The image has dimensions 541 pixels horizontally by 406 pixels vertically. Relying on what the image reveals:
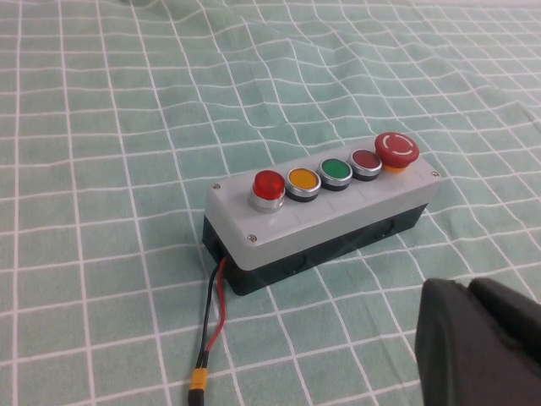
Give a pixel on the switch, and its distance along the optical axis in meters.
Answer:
(268, 185), 0.383 meters

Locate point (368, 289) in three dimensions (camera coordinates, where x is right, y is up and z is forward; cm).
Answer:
(8.8, -6.8, 43.5)

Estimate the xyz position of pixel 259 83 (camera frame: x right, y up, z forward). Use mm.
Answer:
(-6, 152, 619)

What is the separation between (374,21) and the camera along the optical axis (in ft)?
2.573

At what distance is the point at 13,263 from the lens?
0.403 meters

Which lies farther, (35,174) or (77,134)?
(77,134)

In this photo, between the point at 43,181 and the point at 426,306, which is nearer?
the point at 426,306

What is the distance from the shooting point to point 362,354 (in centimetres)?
39.4

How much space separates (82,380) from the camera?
349mm

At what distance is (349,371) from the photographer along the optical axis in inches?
15.06

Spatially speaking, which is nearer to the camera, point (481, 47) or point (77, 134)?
point (77, 134)

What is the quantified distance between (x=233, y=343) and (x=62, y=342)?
4.78 inches

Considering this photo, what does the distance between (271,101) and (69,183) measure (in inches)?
9.86

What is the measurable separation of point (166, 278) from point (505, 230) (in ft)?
1.095

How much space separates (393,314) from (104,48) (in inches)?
18.00

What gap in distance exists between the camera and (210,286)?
16.08 inches

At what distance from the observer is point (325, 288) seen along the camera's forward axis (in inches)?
16.95

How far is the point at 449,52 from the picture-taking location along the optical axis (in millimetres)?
756
